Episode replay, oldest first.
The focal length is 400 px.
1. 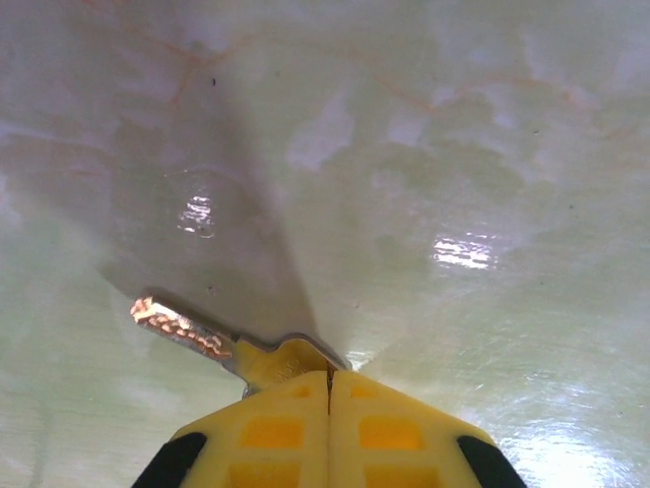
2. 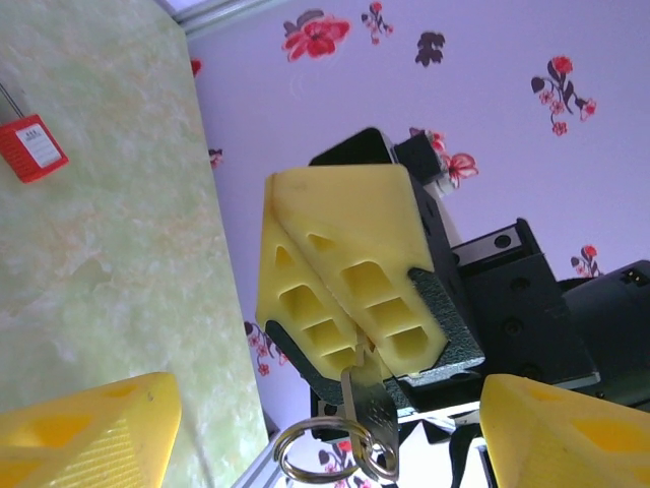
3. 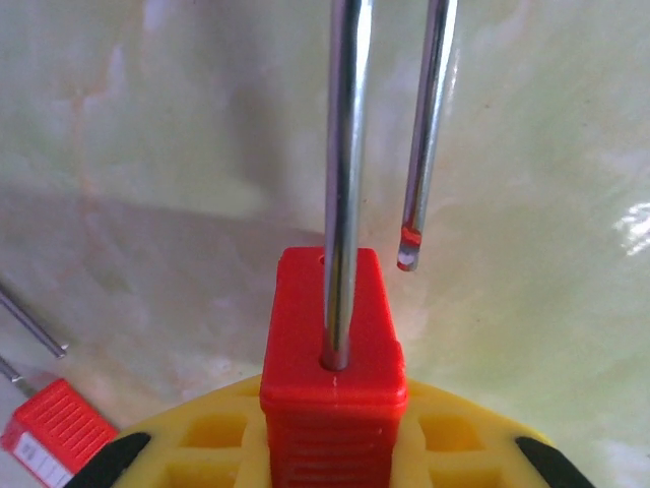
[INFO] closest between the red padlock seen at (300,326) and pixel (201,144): the red padlock seen at (300,326)
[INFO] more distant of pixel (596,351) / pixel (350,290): pixel (596,351)
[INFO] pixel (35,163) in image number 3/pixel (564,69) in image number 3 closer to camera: pixel (564,69) in image number 3
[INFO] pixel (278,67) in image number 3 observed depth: 79 mm
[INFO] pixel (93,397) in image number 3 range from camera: 165 mm
